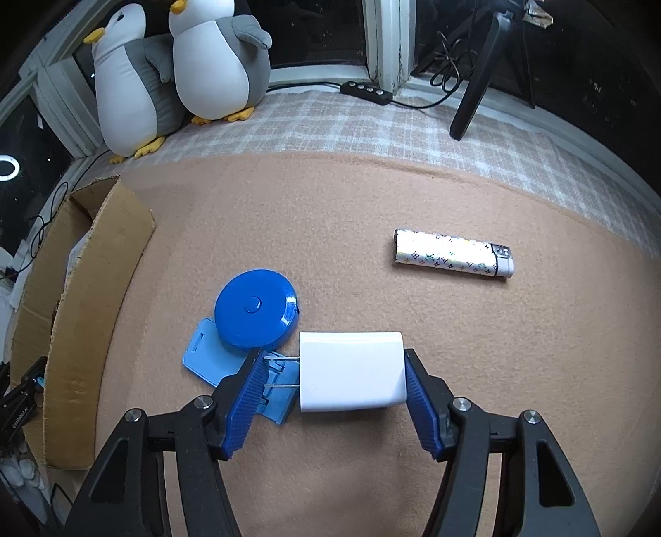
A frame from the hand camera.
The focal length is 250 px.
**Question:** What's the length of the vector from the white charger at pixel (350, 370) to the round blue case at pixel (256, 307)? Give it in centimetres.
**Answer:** 6.3

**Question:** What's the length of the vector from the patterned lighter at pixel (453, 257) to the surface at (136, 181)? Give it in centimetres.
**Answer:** 36.2

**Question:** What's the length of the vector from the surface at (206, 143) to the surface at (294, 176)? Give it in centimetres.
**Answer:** 15.4

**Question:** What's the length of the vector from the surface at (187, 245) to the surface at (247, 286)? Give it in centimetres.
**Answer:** 8.3

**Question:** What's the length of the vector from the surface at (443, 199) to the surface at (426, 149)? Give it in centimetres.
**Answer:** 6.6

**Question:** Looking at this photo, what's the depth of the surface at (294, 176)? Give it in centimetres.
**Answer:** 19.3

